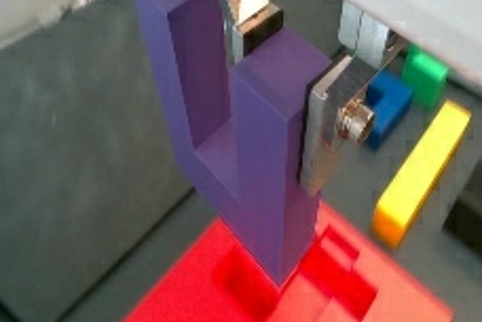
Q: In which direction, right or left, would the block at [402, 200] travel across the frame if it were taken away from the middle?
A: right
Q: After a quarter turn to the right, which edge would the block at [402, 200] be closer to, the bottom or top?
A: bottom
